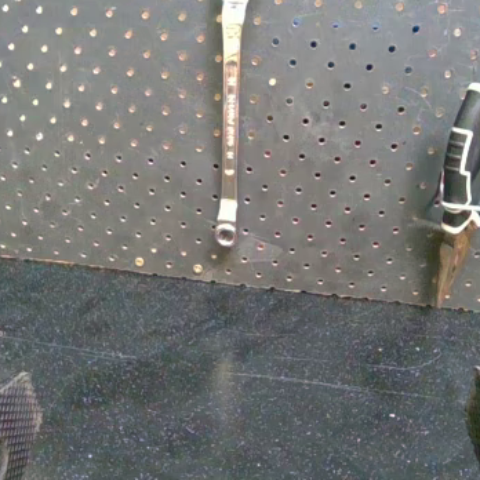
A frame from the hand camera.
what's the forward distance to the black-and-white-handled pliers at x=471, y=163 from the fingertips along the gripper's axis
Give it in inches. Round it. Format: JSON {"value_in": 9}
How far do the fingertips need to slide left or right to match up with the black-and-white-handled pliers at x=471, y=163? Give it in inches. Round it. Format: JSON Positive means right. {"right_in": 5}
